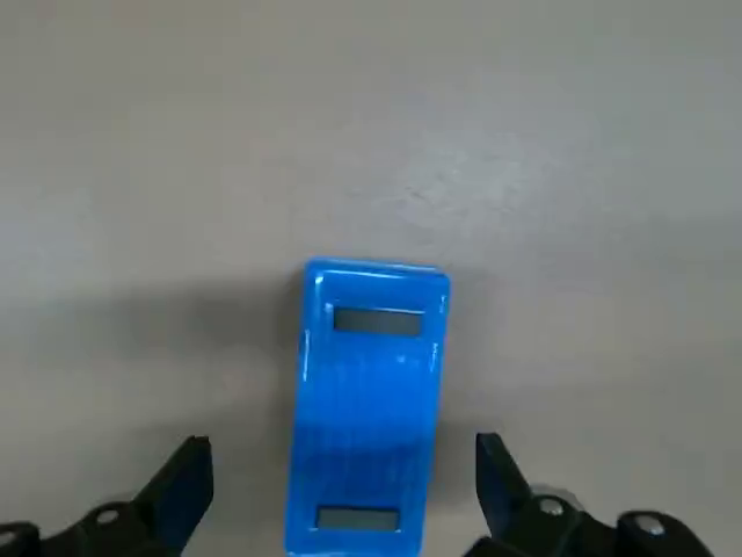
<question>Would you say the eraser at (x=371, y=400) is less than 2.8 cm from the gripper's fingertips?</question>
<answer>yes</answer>
